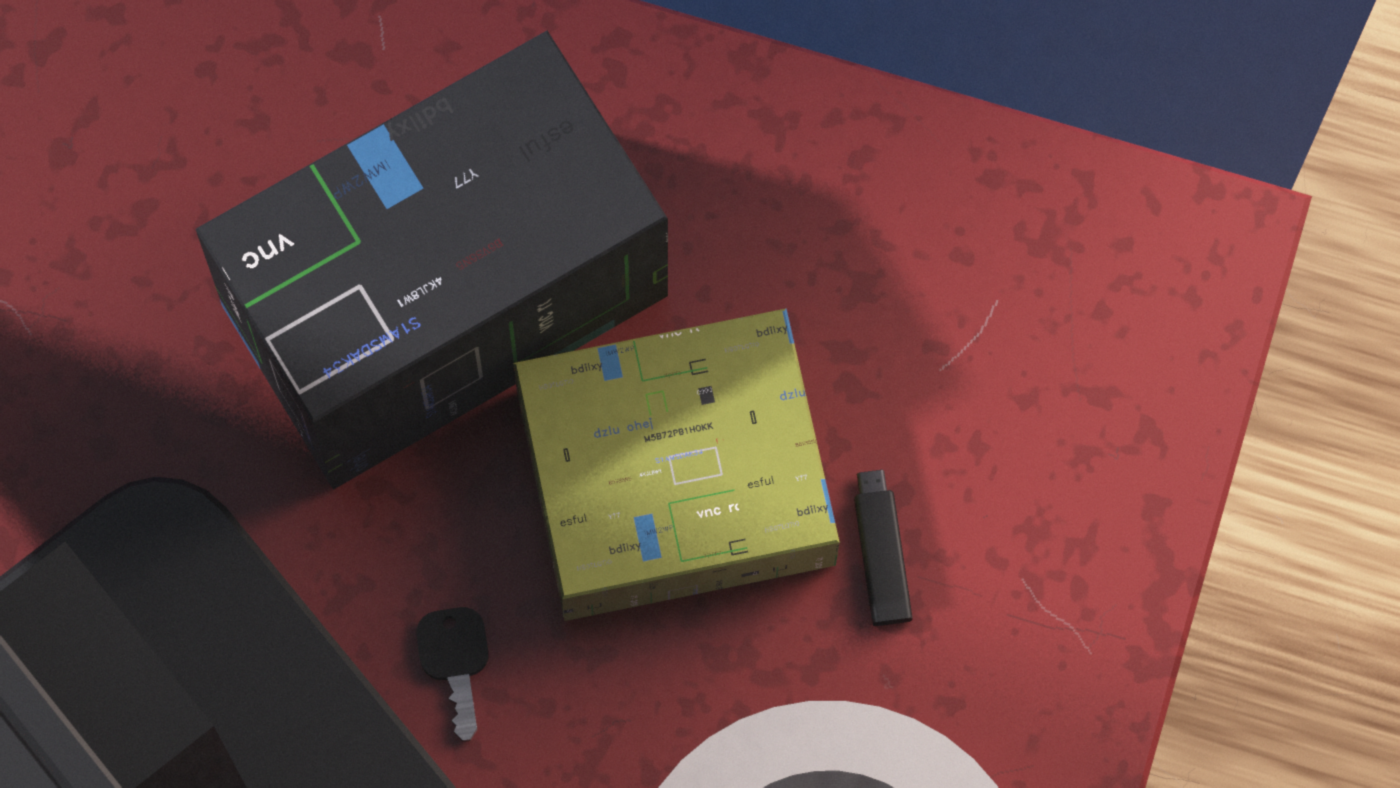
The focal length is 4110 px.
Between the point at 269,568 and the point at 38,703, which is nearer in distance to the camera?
the point at 38,703

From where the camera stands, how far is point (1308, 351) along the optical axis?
1.930 meters

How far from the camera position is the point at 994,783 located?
1.150 meters

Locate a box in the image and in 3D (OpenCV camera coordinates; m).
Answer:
(439, 258), at (-0.074, -0.038, 1.163)

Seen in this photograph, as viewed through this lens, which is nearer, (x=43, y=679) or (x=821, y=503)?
(x=43, y=679)

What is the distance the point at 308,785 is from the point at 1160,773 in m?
0.761

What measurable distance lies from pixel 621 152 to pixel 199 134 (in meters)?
0.154

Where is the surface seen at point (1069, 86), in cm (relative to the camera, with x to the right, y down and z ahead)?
(14.1, -11.7, 156.4)

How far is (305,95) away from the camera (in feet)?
4.124

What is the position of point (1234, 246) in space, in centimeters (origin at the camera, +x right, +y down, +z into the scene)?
(16.2, -4.5, 124.6)

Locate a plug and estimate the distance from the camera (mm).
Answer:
[882,550], 1212 mm

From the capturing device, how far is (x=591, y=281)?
1181 mm

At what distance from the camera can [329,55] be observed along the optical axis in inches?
49.63

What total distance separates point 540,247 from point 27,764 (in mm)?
212

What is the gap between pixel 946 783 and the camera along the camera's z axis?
1.150m

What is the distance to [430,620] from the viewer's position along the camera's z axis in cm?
120.8

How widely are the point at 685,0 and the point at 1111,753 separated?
49.2 centimetres

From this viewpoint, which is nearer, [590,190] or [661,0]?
[590,190]

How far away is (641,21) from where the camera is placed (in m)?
1.264
